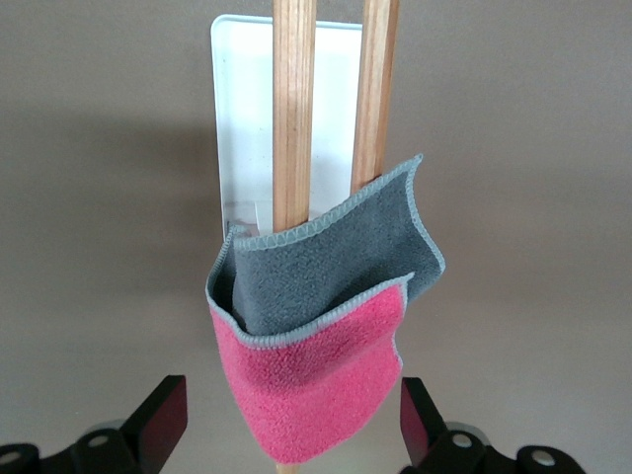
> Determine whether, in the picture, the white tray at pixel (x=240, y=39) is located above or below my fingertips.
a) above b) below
a) above
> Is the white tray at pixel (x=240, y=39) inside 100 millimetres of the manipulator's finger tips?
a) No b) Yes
a) No
